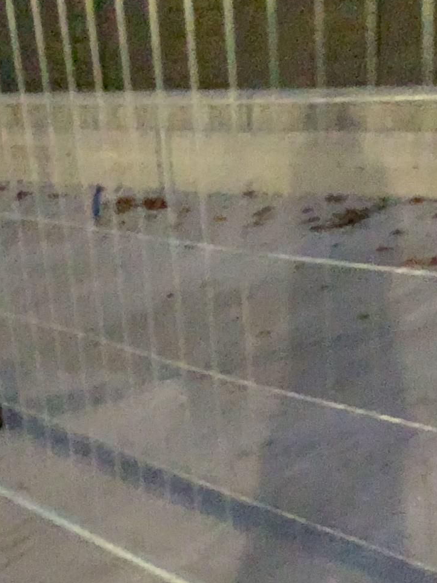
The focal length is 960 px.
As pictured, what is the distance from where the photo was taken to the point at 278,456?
3.42 meters

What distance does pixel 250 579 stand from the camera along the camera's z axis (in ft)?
8.61

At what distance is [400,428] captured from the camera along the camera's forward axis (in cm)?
361

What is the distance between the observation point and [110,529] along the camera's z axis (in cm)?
298

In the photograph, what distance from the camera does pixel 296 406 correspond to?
388cm

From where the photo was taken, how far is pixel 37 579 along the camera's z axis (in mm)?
2730
